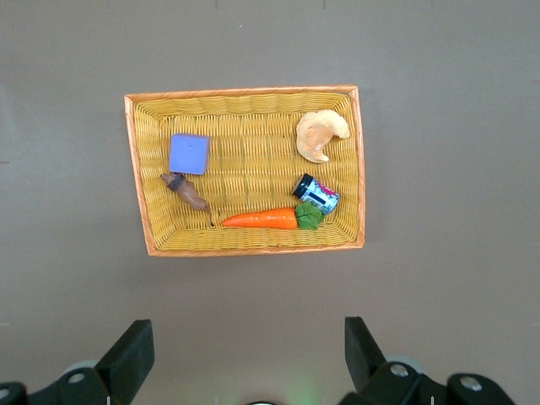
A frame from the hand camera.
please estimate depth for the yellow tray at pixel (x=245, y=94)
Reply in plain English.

The distance between the lens and the yellow tray at pixel (x=245, y=94) is 51.2cm.

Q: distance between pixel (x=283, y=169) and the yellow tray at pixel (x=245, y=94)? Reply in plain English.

Between pixel (x=283, y=169) and the yellow tray at pixel (x=245, y=94), the distance is 14.3cm.

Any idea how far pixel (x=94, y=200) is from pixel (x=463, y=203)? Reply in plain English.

The actual distance between pixel (x=94, y=200) and pixel (x=463, y=203) is close to 68.3cm.

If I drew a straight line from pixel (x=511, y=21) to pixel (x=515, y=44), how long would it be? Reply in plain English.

The straight-line distance between pixel (x=511, y=21) and pixel (x=515, y=44) is 3.7cm.

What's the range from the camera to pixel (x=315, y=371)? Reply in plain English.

The distance from the camera to pixel (x=315, y=371) comes out to 65.8cm.

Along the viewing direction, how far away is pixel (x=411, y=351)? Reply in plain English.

Pixel (x=411, y=351) sits 65.3cm from the camera.

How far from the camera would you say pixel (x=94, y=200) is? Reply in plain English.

Along the camera's viewing axis, pixel (x=94, y=200) is 60.2cm out.

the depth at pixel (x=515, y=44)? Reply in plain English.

The estimated depth of pixel (x=515, y=44) from the camera is 54.6cm.

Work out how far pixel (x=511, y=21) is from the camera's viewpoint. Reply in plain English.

The camera depth at pixel (x=511, y=21) is 54.0cm.

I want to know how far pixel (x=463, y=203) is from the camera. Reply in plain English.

The distance from the camera to pixel (x=463, y=203) is 59.8cm.

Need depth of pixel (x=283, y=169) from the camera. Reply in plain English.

The z-distance from the camera to pixel (x=283, y=169) is 58.1cm.

